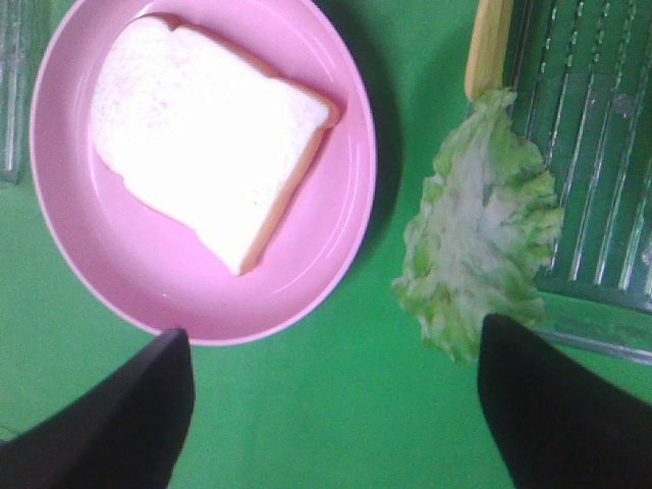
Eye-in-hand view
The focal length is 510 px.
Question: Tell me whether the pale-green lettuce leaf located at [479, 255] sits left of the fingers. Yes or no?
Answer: No

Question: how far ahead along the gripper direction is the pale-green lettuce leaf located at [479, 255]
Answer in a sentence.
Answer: To be level with the pale-green lettuce leaf located at [479, 255], the gripper must still advance 10 cm.

